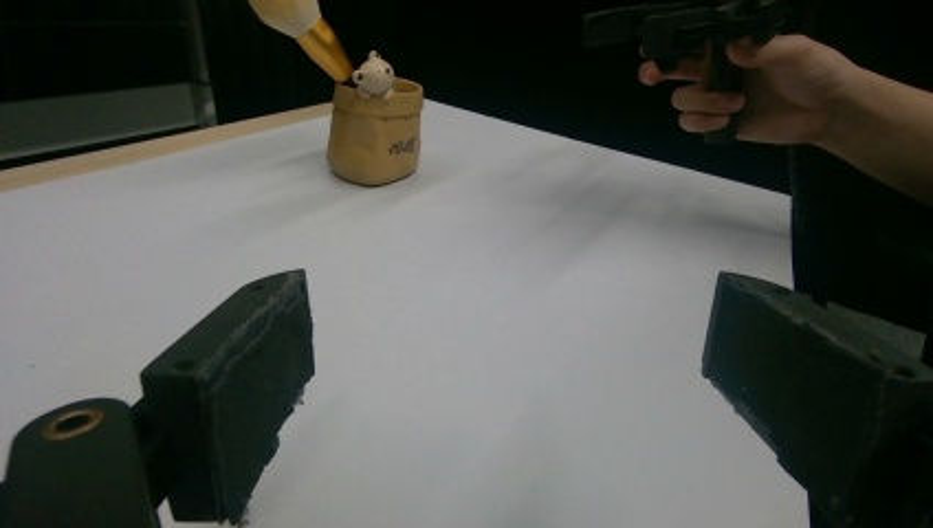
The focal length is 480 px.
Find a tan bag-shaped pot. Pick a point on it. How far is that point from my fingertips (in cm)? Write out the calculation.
Where the fingertips would meet: at (507, 295), depth: about 11.4 cm
Tan bag-shaped pot: at (375, 144), depth: about 39.3 cm
Ahead = object depth - fingertip depth = 39.3 - 11.4 = 27.9 cm
Right of the fingertips: about -8.5 cm
Down from the fingertips: about -10.7 cm
Total distance = sqrt(ahead^2 + right^2 + down^2) = sqrt(27.9^2 + (-8.5)^2 + (-10.7)^2) = 31.1 cm
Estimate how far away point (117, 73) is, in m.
1.49
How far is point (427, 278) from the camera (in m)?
0.31
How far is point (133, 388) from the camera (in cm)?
20.8
